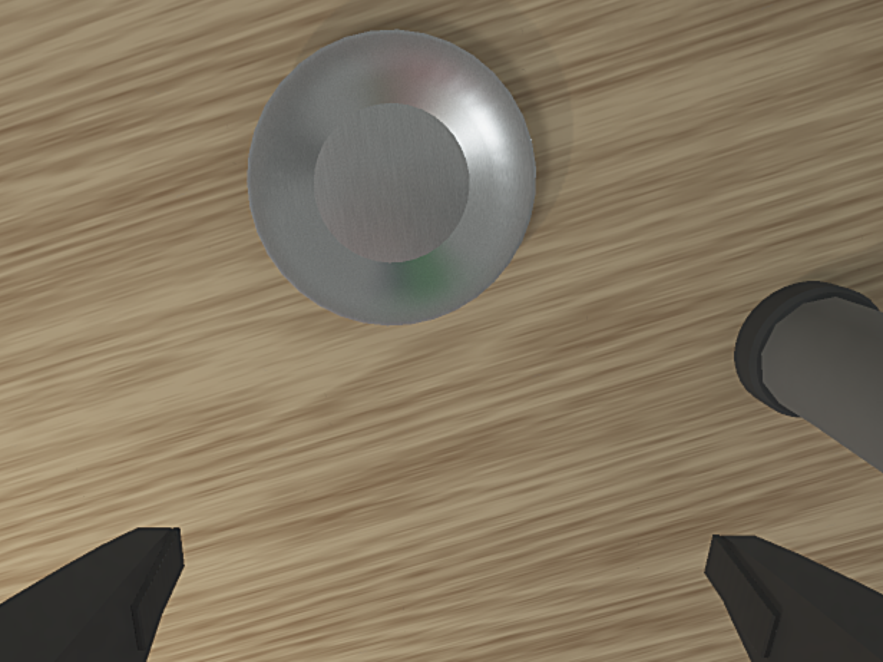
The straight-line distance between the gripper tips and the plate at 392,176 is 28.9 centimeters.
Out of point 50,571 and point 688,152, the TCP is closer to point 688,152.
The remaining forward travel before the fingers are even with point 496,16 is 29.8 centimeters.
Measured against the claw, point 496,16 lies right.
